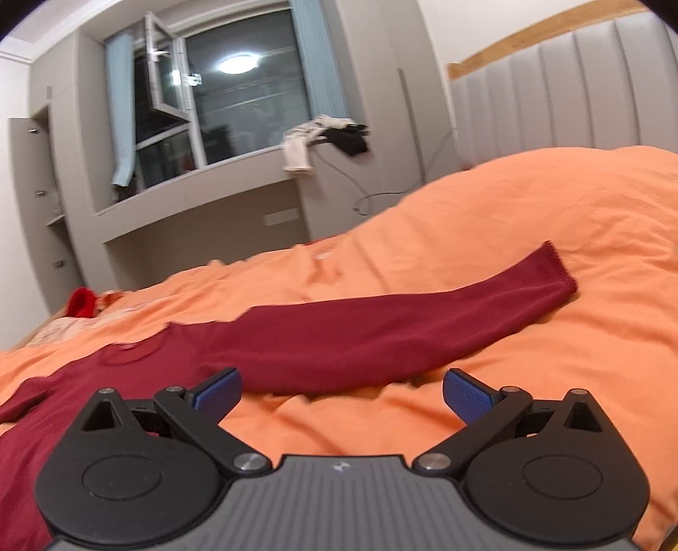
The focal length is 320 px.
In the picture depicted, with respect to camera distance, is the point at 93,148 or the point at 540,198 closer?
the point at 540,198

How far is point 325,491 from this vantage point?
0.052 meters

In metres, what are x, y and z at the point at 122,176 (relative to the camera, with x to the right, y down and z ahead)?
(-1.528, -0.841, 1.655)

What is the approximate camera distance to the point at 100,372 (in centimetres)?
38.5

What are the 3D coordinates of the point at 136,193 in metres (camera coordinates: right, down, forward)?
(-1.483, -0.750, 1.802)

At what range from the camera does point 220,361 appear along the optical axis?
0.343 m

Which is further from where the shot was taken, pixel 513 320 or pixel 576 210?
pixel 576 210

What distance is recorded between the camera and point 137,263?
6.593ft

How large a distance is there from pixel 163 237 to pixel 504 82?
2.382 metres

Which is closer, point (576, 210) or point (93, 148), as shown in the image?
point (576, 210)

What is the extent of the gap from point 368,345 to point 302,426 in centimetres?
10.4

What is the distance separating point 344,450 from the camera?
0.685 feet

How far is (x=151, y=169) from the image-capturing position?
215.9 cm

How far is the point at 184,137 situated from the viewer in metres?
2.119

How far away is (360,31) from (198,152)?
151.1 cm

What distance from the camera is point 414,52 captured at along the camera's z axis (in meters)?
1.506

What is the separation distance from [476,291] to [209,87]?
2.836 m
